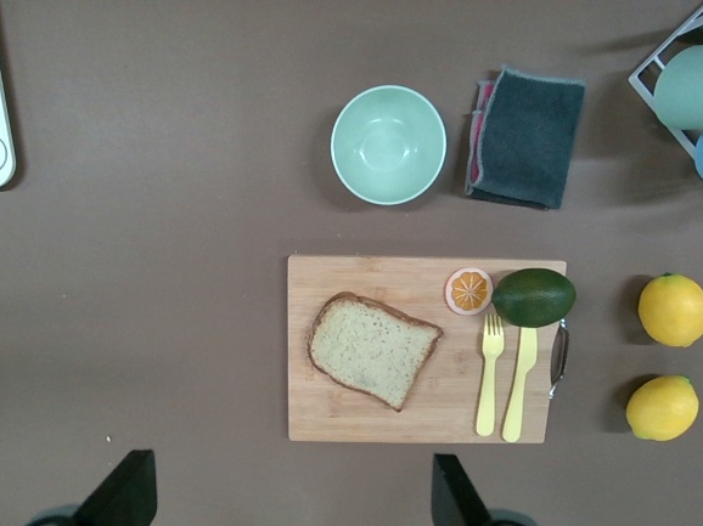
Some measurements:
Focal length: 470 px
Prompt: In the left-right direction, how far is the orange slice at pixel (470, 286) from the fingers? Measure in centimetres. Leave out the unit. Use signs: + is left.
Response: -18.0

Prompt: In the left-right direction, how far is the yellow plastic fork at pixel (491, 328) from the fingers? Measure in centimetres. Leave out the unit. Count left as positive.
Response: -20.9

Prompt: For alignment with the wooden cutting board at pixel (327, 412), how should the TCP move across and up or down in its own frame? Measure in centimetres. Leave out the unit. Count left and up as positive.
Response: [-1.3, -14.0]

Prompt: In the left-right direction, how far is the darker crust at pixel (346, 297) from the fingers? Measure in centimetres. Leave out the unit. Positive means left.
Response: -3.4

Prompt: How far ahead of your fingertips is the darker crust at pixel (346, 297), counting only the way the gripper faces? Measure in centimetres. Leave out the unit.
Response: 38.9

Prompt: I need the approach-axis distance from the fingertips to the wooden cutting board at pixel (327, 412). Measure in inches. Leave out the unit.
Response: 16.5

